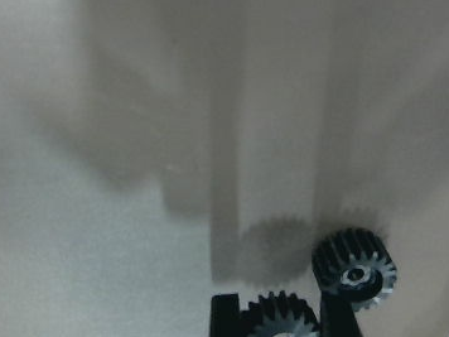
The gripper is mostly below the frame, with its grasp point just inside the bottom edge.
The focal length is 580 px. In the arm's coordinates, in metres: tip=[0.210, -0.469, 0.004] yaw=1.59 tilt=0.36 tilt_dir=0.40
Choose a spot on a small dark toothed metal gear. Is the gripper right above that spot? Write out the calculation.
Small dark toothed metal gear: pixel (279, 323)
Spot straight below the gripper: (279, 330)
Gap right in the image ≈ -0.001 m
Gap up in the image ≈ 0.009 m
Image right, in the arm's axes = (cos(yaw), sin(yaw)) = (cos(1.59), sin(1.59)) = (-0.019, 1.000)
Image up, in the arm's axes = (-sin(yaw), cos(yaw)) = (-1.000, -0.019)
Move = gap right × image right + gap up × image up = -0.001 × (-0.019, 1.000) + 0.009 × (-1.000, -0.019) = (-0.009, -0.001) m
Goal = tip + move = (0.210, -0.469) + (-0.009, -0.001) = (0.201, -0.470) m
Distance to move = √((-0.009)² + (-0.001)²) = 0.009 m
Lined up (within 0.02 m)? 0.009 < 0.02, so yes
